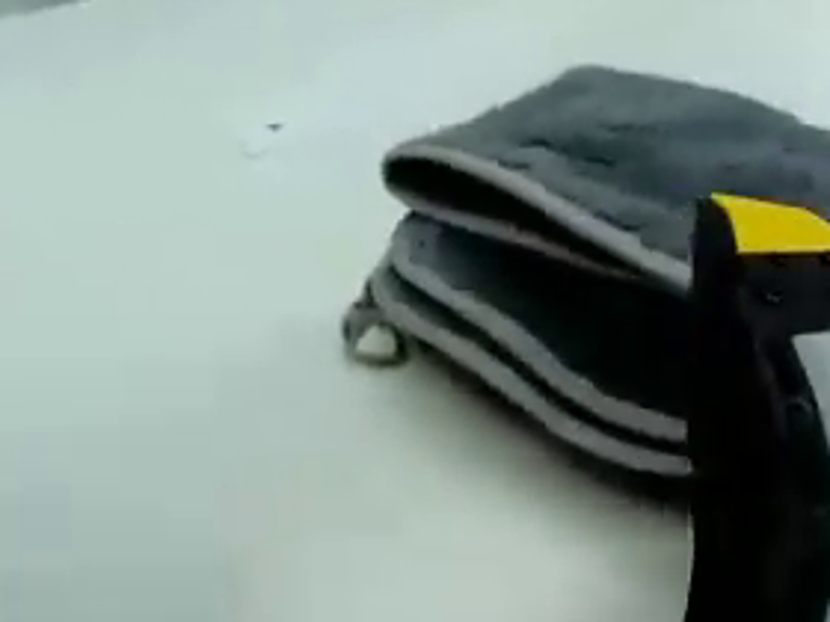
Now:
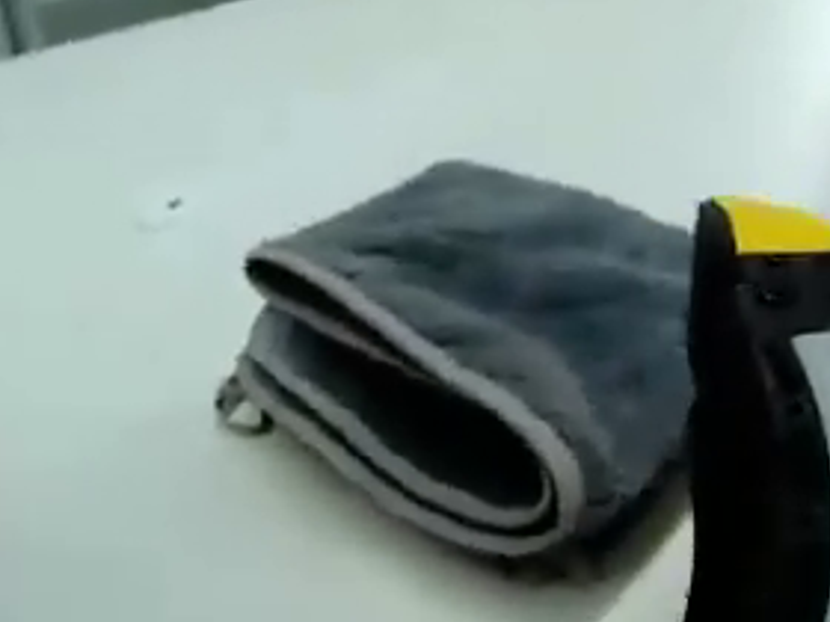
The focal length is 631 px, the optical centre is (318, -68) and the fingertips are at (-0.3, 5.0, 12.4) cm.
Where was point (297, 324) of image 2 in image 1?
[447, 230]
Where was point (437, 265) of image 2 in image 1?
[600, 160]
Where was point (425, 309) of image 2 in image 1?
[602, 198]
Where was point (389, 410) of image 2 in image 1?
[561, 319]
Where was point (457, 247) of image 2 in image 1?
[622, 141]
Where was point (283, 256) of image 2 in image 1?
[436, 152]
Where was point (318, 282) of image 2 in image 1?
[484, 175]
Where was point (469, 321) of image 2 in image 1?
[647, 209]
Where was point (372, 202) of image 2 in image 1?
[513, 103]
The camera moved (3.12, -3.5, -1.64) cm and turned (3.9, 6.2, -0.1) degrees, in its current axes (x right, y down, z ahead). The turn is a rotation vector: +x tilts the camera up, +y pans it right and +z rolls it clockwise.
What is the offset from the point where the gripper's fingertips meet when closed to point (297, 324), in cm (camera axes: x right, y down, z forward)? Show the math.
Same point in image 1: (447, 230)
Lens distortion: too large to triangulate
Depth ≈ 21.5 cm
Right of the camera ≈ -0.8 cm
Down from the camera ≈ 15.6 cm
From the fingertips = (right, down, depth) − fingertips = (-0.8, 15.6, 21.5) − (-0.3, 5.0, 12.4) = (-0.5, 10.6, 9.1) cm
Between the fingers? no
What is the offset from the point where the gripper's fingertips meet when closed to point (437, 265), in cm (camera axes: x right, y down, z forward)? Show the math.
Same point in image 1: (600, 160)
Lens distortion: too large to triangulate
Depth ≈ 21.1 cm
Right of the camera ≈ 4.5 cm
Down from the camera ≈ 12.6 cm
From the fingertips = (right, down, depth) − fingertips = (4.5, 12.6, 21.1) − (-0.3, 5.0, 12.4) = (4.8, 7.6, 8.7) cm
Between the fingers? no
